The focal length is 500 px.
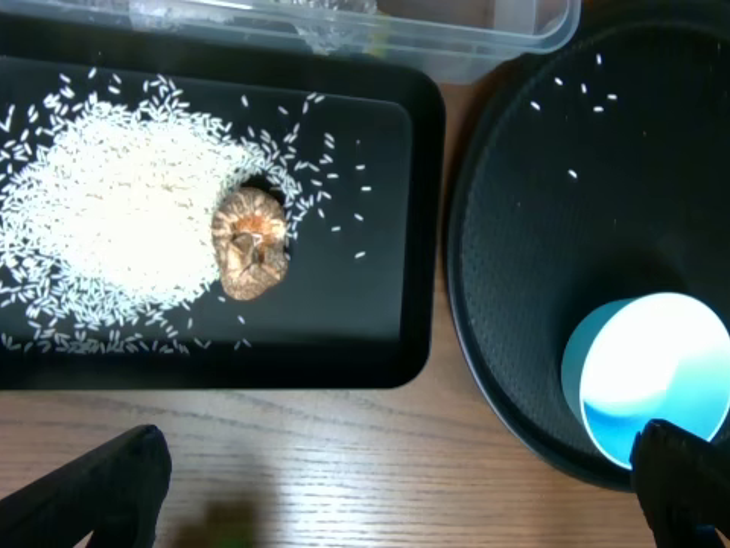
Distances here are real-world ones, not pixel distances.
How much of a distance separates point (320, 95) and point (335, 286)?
12.0 centimetres

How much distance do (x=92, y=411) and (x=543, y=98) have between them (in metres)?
0.35

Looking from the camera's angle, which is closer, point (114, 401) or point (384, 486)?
point (114, 401)

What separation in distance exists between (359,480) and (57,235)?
9.48 inches

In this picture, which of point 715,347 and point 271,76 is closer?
point 271,76

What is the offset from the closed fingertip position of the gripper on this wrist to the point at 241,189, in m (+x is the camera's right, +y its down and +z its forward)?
(-0.077, -0.083, 0.196)

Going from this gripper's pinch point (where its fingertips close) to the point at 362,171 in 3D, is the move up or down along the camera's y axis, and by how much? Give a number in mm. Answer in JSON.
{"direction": "up", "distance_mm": 99}

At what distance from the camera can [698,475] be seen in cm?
7.2

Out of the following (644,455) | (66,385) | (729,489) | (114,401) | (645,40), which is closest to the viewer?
(729,489)

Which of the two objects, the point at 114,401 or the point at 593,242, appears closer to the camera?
the point at 114,401

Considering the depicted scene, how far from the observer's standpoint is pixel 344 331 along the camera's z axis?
32.5cm

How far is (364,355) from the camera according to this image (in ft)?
1.08

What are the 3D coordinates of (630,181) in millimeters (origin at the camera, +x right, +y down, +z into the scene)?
(192, -67, 343)

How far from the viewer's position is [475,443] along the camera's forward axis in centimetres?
34.7

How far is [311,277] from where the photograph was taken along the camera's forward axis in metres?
0.32

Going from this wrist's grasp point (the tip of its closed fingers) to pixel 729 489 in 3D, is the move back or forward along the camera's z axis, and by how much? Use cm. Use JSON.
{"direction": "back", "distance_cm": 3.0}

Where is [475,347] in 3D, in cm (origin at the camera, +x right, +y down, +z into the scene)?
(7.5, 5.0, 33.2)

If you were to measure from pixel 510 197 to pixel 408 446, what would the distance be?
7.29 inches

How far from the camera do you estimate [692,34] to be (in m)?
0.34

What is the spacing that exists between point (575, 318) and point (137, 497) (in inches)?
12.68

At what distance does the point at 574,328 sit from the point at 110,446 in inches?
12.87

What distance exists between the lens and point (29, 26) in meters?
0.26

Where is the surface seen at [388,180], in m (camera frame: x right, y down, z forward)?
(0.016, -0.060, 0.319)

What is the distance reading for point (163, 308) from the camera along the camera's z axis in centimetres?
30.7

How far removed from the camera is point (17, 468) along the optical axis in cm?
30.7

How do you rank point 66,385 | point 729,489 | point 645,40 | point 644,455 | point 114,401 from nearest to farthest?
point 729,489, point 644,455, point 66,385, point 114,401, point 645,40

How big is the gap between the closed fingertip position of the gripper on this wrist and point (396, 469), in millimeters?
265
